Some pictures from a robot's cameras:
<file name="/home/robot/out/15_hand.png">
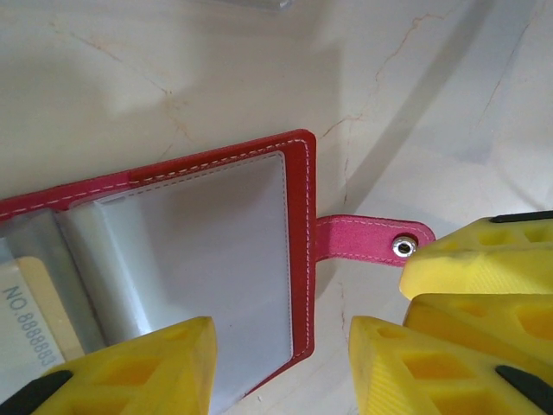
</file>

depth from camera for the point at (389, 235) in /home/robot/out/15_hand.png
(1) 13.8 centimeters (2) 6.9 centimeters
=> (1) 13.8 centimeters
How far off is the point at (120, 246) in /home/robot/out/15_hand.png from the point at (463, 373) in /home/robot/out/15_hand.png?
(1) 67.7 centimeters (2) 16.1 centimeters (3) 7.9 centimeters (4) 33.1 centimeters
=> (3) 7.9 centimeters
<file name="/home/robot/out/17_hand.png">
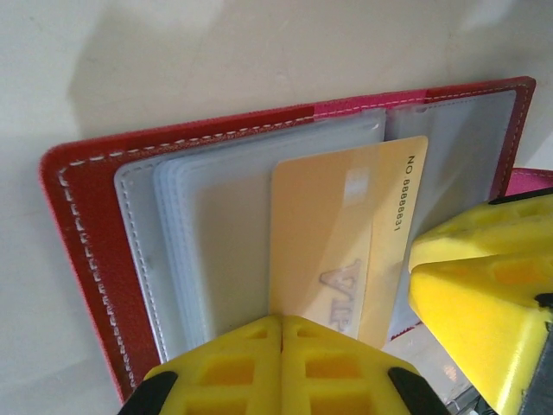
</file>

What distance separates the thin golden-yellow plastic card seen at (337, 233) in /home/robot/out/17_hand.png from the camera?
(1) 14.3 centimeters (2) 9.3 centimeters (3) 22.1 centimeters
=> (2) 9.3 centimeters
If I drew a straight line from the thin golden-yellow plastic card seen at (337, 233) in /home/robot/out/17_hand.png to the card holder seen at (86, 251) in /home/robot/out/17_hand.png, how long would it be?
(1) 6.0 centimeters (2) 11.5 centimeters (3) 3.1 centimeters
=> (1) 6.0 centimeters
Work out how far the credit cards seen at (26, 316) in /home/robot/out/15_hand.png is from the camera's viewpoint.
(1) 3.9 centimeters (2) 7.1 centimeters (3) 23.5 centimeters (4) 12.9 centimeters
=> (2) 7.1 centimeters
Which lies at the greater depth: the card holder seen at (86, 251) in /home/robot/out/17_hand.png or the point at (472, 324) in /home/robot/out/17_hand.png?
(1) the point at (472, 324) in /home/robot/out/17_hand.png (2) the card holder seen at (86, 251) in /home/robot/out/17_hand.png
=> (1) the point at (472, 324) in /home/robot/out/17_hand.png
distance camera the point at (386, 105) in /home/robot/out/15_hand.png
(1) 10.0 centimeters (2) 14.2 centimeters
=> (2) 14.2 centimeters
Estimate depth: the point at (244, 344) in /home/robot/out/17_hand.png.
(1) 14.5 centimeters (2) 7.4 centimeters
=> (2) 7.4 centimeters
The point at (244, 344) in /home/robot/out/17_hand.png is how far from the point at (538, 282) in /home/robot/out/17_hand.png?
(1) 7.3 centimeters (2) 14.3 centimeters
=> (1) 7.3 centimeters
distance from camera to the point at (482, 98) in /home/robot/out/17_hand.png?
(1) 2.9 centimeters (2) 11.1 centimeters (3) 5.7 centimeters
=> (2) 11.1 centimeters
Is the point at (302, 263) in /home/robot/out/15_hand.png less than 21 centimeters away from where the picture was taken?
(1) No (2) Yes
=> (2) Yes
